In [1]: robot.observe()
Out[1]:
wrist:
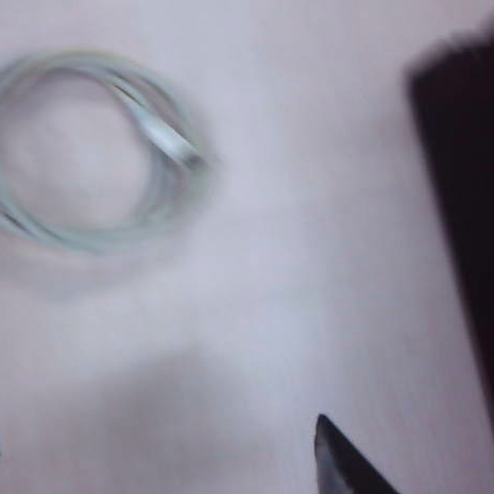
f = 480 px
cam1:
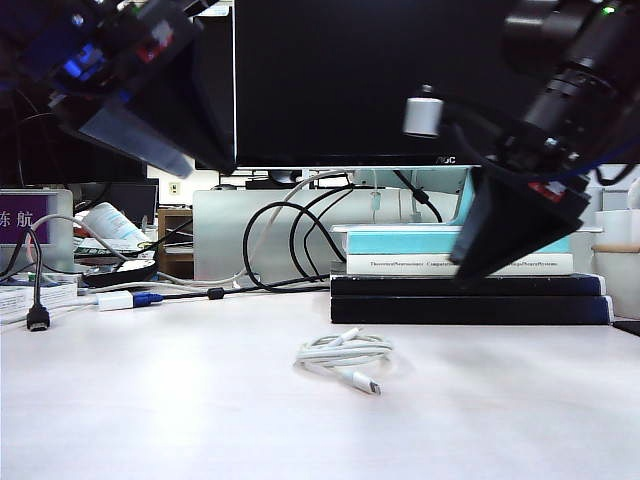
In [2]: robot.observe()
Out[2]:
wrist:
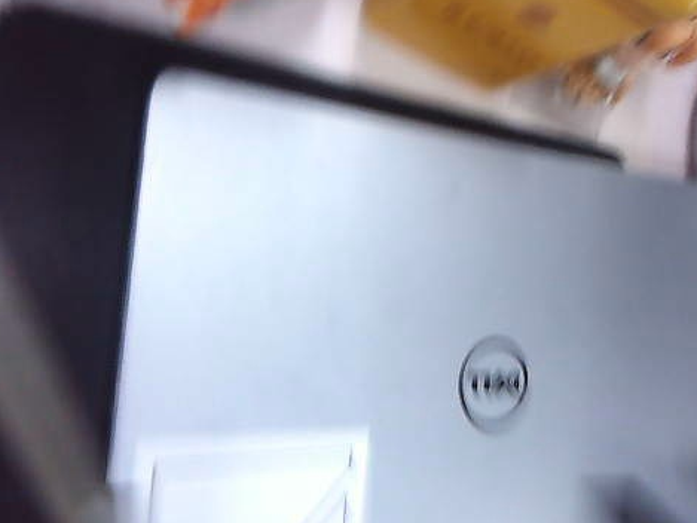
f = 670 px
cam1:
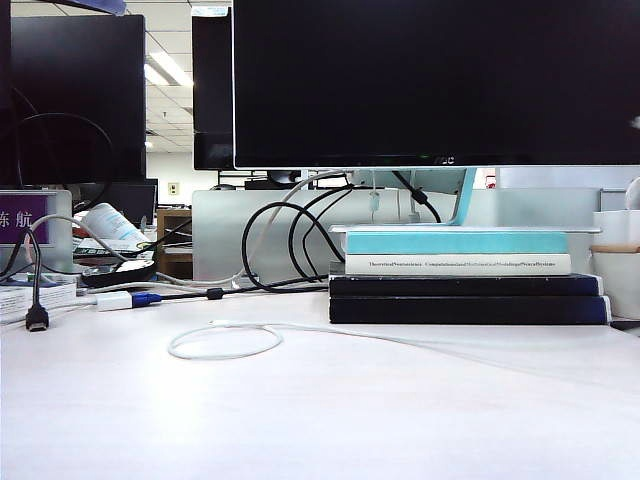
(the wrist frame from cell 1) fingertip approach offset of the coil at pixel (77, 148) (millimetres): 105
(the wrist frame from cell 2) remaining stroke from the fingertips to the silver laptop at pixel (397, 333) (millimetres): 168
